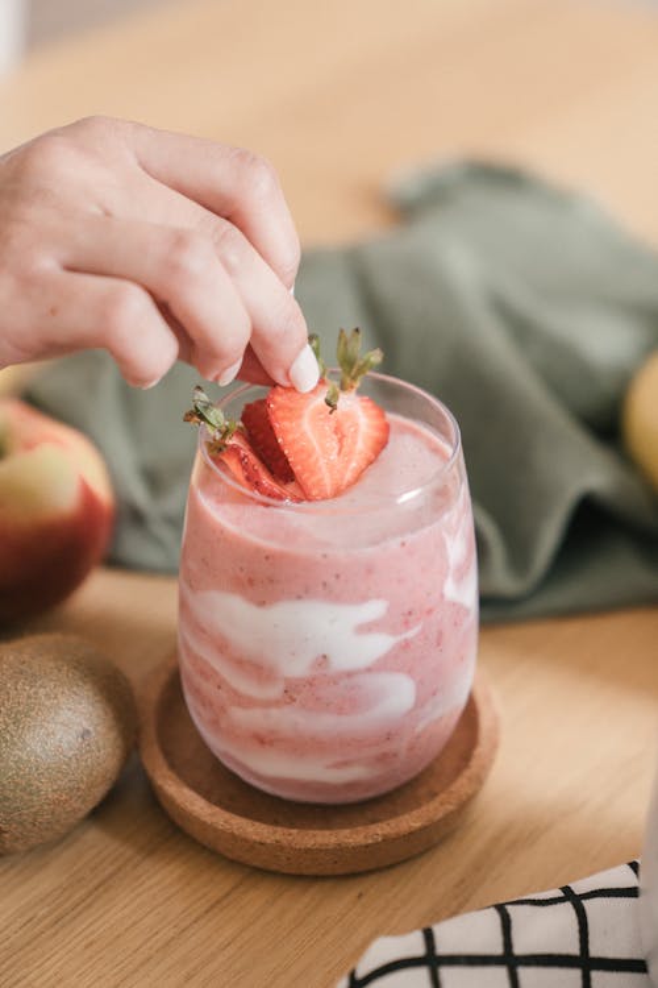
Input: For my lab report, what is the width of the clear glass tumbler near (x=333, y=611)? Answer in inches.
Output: The physical width of the clear glass tumbler near (x=333, y=611) comes out to 3 in.
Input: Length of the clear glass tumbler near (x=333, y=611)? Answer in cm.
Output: Along its longest axis, the clear glass tumbler near (x=333, y=611) measures 12 cm.
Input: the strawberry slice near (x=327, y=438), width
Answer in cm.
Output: The strawberry slice near (x=327, y=438) measures 3 cm across.
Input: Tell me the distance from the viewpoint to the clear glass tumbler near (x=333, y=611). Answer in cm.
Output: From where the picture was taken, the clear glass tumbler near (x=333, y=611) is about 53 cm away.
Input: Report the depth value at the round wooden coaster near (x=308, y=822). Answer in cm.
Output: In camera coordinates, the round wooden coaster near (x=308, y=822) has a depth of 56 cm.
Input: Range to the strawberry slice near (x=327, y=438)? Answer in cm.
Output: The estimated depth of the strawberry slice near (x=327, y=438) from the camera is 55 cm.
